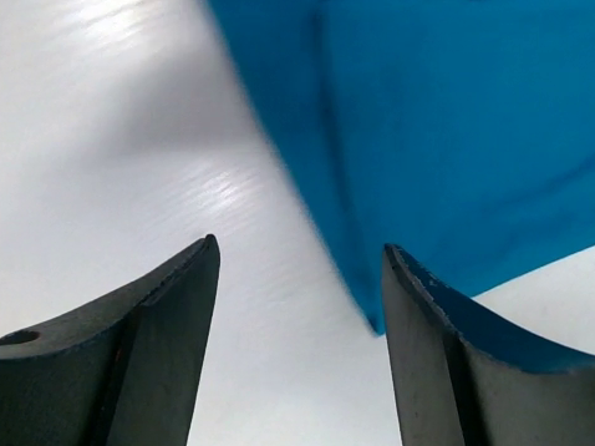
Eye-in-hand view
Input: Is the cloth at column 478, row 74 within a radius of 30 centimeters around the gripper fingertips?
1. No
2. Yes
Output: 2
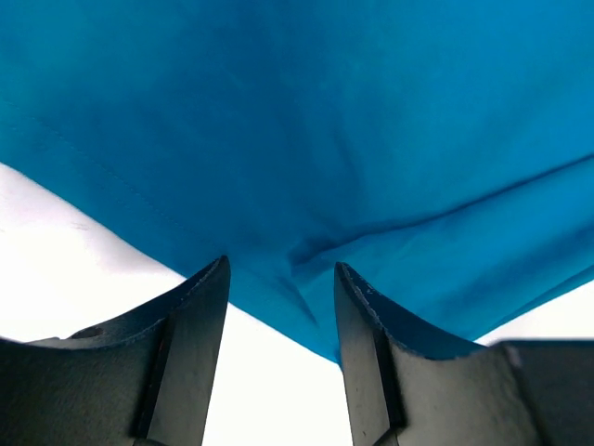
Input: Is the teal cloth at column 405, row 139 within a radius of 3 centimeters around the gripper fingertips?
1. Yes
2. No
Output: 2
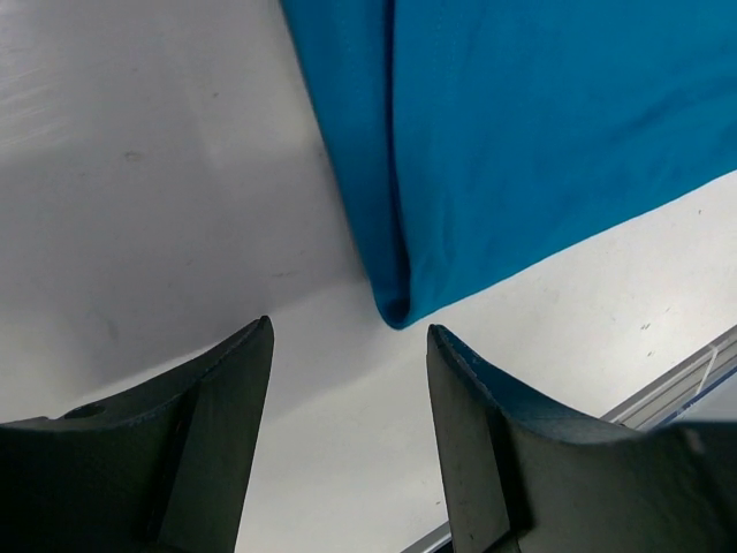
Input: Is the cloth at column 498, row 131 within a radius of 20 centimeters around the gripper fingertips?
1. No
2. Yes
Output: 2
